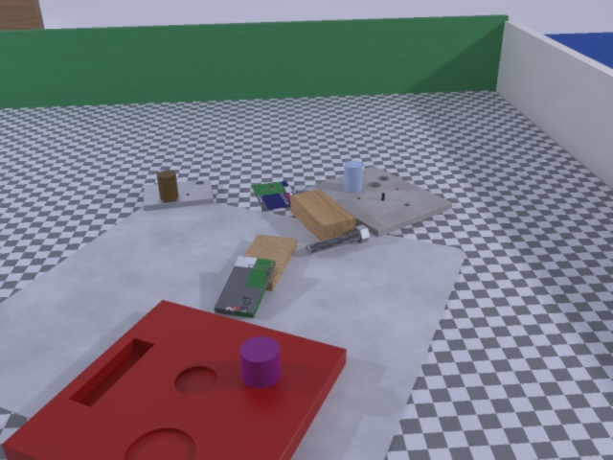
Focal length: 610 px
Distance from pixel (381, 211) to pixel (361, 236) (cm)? 7.9
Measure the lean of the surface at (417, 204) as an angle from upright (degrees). 90
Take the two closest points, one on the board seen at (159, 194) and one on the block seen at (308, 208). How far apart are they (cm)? 11.4
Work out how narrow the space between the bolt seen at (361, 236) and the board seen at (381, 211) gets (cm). 1.5
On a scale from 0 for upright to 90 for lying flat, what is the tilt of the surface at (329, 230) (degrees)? 1
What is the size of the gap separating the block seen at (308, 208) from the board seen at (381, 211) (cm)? 0.5
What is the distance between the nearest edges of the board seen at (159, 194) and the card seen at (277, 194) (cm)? 5.9
